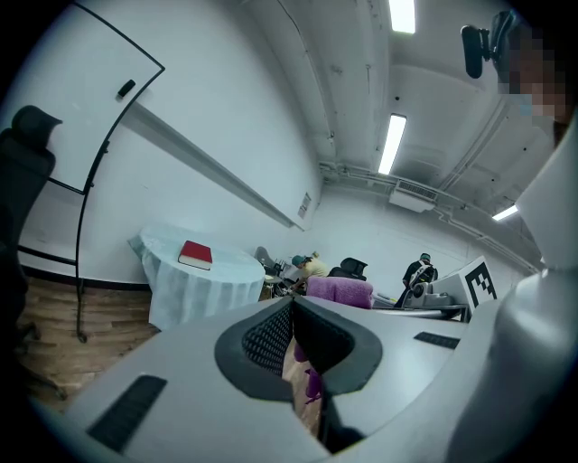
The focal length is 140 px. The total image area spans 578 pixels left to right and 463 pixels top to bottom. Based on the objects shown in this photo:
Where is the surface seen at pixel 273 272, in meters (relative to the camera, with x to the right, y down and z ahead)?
(-0.263, 0.643, 2.013)

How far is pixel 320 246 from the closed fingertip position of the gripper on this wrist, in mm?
3346

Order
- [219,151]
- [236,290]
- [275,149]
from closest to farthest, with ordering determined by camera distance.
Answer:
[236,290] → [219,151] → [275,149]

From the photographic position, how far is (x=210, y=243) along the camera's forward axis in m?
1.117

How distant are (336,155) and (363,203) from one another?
1.430 meters

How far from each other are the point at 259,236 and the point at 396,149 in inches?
97.66

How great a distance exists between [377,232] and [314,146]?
2416 millimetres

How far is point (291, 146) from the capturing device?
1.944m

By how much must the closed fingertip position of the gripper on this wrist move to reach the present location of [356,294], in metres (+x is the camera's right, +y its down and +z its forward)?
(0.054, 0.007, 0.005)

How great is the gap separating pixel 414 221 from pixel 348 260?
2764 mm

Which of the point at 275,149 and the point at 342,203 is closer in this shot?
the point at 275,149

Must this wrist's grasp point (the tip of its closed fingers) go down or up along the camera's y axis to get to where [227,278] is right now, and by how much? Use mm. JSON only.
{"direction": "down", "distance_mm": 202}

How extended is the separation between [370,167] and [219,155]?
288.1 centimetres

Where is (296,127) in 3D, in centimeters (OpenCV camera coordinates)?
(9.8, -165.2, 187.9)

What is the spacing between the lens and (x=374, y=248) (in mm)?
2880

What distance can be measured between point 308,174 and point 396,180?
1971mm

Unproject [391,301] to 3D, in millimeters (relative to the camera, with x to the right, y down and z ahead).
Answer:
(1586, 1121, 1717)

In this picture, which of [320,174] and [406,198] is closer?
[406,198]

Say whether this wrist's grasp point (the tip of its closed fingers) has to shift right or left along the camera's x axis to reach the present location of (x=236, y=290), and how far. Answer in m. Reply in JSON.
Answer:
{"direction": "left", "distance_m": 0.298}

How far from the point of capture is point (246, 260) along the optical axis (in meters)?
1.133

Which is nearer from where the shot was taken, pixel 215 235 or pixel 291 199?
pixel 215 235

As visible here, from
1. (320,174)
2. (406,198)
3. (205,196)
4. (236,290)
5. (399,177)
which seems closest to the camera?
(236,290)

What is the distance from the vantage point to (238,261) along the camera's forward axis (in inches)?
40.30

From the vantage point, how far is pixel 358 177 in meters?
2.903

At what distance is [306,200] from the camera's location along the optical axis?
3.057 meters

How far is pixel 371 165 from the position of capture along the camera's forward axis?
2489mm

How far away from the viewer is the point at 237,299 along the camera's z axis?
2.242 ft
